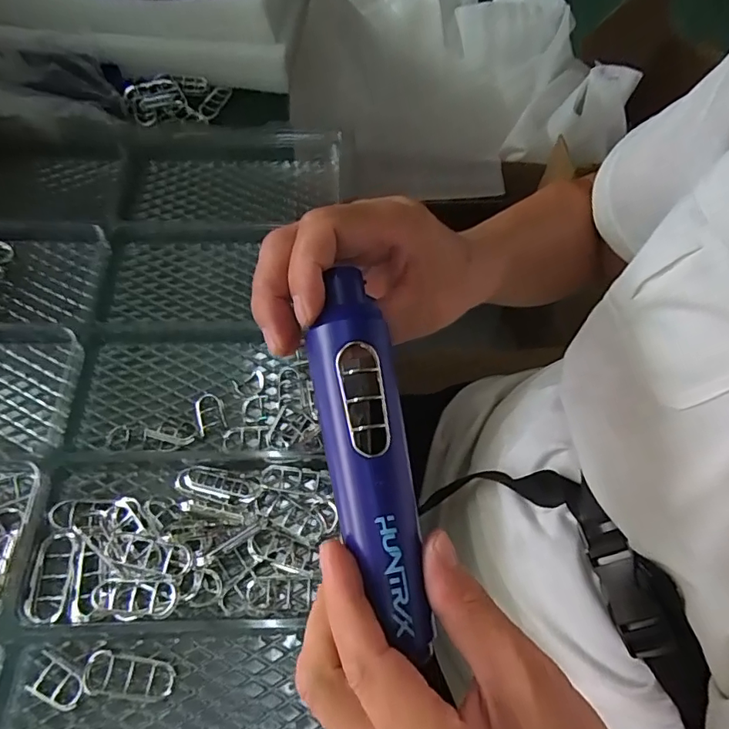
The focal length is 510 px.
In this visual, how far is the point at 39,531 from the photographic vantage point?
336mm

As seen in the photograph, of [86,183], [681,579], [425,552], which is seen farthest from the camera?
[86,183]

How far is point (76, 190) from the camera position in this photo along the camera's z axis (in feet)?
1.61

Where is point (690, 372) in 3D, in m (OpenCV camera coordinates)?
(0.173, 0.004, 0.272)

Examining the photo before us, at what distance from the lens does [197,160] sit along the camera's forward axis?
1.657 ft

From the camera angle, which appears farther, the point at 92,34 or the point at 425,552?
the point at 92,34

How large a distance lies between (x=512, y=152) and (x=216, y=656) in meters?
1.01

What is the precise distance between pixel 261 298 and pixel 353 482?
0.304 feet

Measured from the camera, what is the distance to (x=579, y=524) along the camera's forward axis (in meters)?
0.33

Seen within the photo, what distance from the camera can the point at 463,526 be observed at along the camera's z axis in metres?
0.42

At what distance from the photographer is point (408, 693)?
0.18 m

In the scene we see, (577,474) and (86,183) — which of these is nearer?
(577,474)

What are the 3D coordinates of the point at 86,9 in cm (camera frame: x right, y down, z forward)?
(-28.8, -36.8, 53.1)

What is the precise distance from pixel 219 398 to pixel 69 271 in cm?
18.4

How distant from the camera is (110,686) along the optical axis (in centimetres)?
30.1

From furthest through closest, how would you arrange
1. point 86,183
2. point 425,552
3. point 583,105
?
1. point 583,105
2. point 86,183
3. point 425,552

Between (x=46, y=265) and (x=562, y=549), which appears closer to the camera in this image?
(x=562, y=549)

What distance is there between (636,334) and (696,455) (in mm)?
71

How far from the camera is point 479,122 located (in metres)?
1.04

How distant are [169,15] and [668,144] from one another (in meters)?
0.49

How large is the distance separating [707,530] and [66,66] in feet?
2.22

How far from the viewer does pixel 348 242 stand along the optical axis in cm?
23.4

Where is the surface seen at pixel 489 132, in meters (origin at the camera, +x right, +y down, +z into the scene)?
(0.256, -0.475, 1.048)
